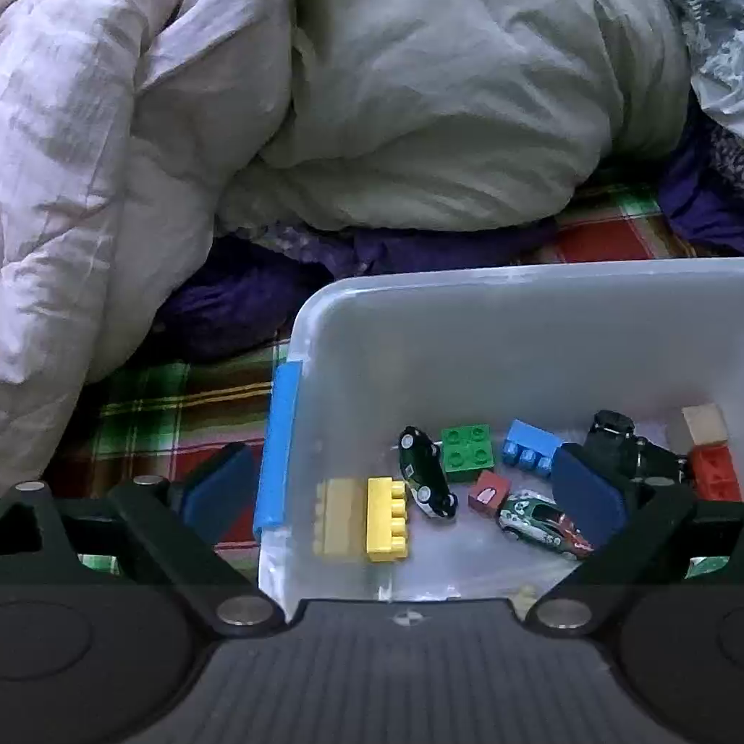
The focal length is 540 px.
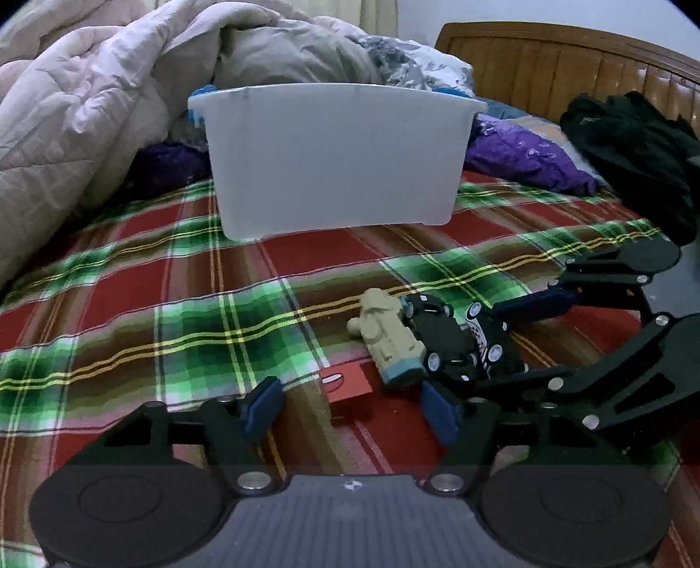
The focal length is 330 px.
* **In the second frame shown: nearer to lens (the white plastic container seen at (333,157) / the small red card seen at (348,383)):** small red card
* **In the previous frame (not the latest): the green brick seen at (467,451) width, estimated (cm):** 3.4
